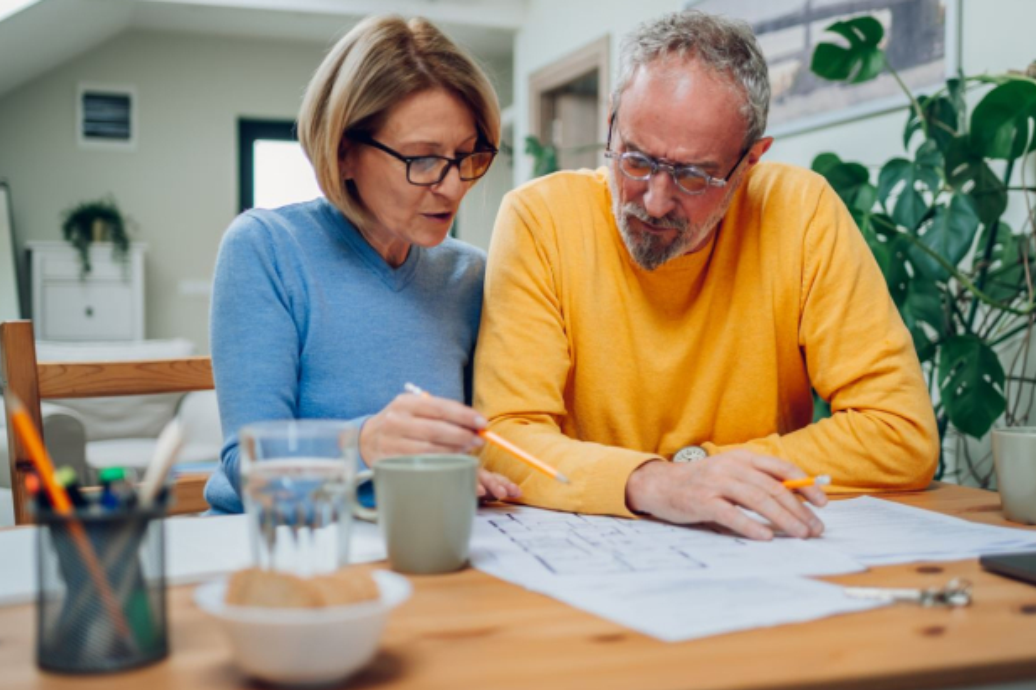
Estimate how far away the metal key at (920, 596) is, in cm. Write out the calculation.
Endpoints: (846, 592), (972, 592)
Physical size ≈ 8.9 cm
Size in the image = 972 - 846 = 126 px
Focal length ≈ 990 px
Depth = focal length × physical size / size in the image = 990 × 8.9 / 126 = 69.9 cm
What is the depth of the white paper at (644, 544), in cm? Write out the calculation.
Endpoints: (474, 527), (863, 569)
Physical size ≈ 33.2 cm
Size in the image = √((863 - 474)² + (569 - 527)²) = 391 px
Depth = focal length × physical size / size in the image = 990 × 33.2 / 391 = 84.1 cm
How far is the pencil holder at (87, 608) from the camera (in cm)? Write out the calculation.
Endpoints: (99, 512), (99, 674)
Physical size ≈ 9.0 cm
Size in the image = 674 - 512 = 162 px
Depth = focal length × physical size / size in the image = 990 × 9.0 / 162 = 55.0 cm
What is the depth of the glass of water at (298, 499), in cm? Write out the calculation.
Endpoints: (298, 420), (298, 575)
Physical size ≈ 10.8 cm
Size in the image = 575 - 420 = 155 px
Depth = focal length × physical size / size in the image = 990 × 10.8 / 155 = 69.0 cm
